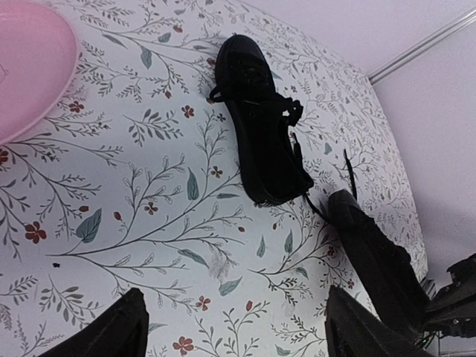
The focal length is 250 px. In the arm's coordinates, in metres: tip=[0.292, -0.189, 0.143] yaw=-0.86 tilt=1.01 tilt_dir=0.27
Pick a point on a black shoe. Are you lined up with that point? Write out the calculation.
Black shoe: at (275, 178)
Where the gripper would land if lowered straight down: (147, 288)
Gap right in the picture ≈ 0.111 m
Gap up in the picture ≈ 0.115 m
Picture right, in the arm's axes = (cos(yaw), sin(yaw)) = (cos(-0.86), sin(-0.86)) = (0.652, -0.758)
Picture up, in the arm's axes = (-sin(yaw), cos(yaw)) = (0.758, 0.652)
Move = gap right × picture right + gap up × picture up = 0.111 × (0.652, -0.758) + 0.115 × (0.758, 0.652) = (0.160, -0.009) m
Target = tip + move = (0.292, -0.189) + (0.160, -0.009) = (0.452, -0.198) m
Length of the move = √(0.160² + (-0.009)²) = 0.160 m
Lined up (within 0.02 m)? 0.160 ≥ 0.02, so no
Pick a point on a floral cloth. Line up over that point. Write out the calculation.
Floral cloth: at (123, 196)
Where the gripper would land if lowered straight down: (147, 288)
Gap right in the picture ≈ -0.031 m
Gap up in the picture ≈ 0.079 m
Picture right, in the arm's axes = (cos(yaw), sin(yaw)) = (cos(-0.86), sin(-0.86)) = (0.652, -0.758)
Picture up, in the arm's axes = (-sin(yaw), cos(yaw)) = (0.758, 0.652)
Move = gap right × picture right + gap up × picture up = -0.031 × (0.652, -0.758) + 0.079 × (0.758, 0.652) = (0.040, 0.075) m
Target = tip + move = (0.292, -0.189) + (0.040, 0.075) = (0.332, -0.114) m
Length of the move = √(0.040² + 0.075²) = 0.085 m
Lined up before moving (within 0.02 m)? 0.085 ≥ 0.02, so no
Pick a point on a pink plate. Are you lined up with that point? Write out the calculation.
Pink plate: at (39, 44)
Where the gripper would land if lowered straight down: (147, 288)
Gap right in the picture ≈ -0.171 m
Gap up in the picture ≈ 0.217 m
Picture right, in the arm's axes = (cos(yaw), sin(yaw)) = (cos(-0.86), sin(-0.86)) = (0.652, -0.758)
Picture up, in the arm's axes = (-sin(yaw), cos(yaw)) = (0.758, 0.652)
Move = gap right × picture right + gap up × picture up = -0.171 × (0.652, -0.758) + 0.217 × (0.758, 0.652) = (0.053, 0.271) m
Target = tip + move = (0.292, -0.189) + (0.053, 0.271) = (0.345, 0.082) m
Length of the move = √(0.053² + 0.271²) = 0.276 m
Lined up (within 0.02 m)? 0.276 ≥ 0.02, so no
